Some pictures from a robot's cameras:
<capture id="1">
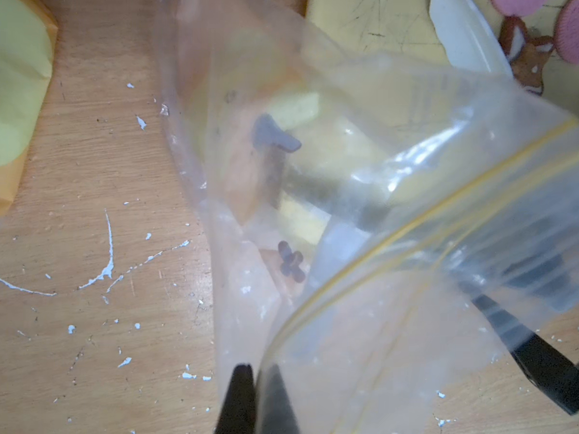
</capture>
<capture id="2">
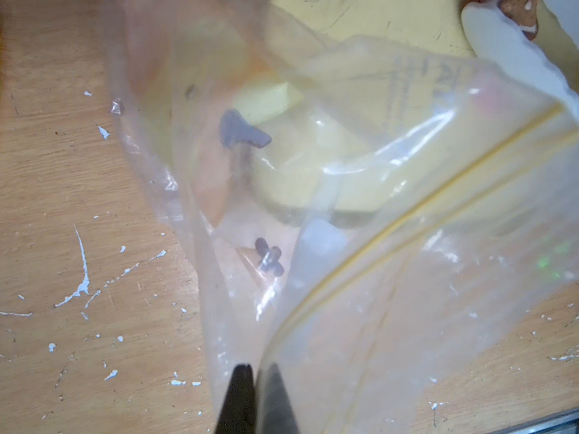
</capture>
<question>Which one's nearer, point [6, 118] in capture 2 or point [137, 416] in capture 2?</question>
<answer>That's point [6, 118] in capture 2.</answer>
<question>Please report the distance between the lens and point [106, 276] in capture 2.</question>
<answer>The depth is 20.4cm.</answer>
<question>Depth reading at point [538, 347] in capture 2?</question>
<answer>The camera is 35.1cm from point [538, 347] in capture 2.</answer>
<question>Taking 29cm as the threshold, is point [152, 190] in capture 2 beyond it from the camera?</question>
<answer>no</answer>
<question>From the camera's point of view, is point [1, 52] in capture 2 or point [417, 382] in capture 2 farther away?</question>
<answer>Point [417, 382] in capture 2 sits farther back.</answer>
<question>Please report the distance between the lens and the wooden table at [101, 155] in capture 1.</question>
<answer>Roughly 18.6cm.</answer>
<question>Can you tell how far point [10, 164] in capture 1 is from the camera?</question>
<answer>It's roughly 16.2cm from the lens.</answer>
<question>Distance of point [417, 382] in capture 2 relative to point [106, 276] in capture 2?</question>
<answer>The distance is about 28.5cm.</answer>
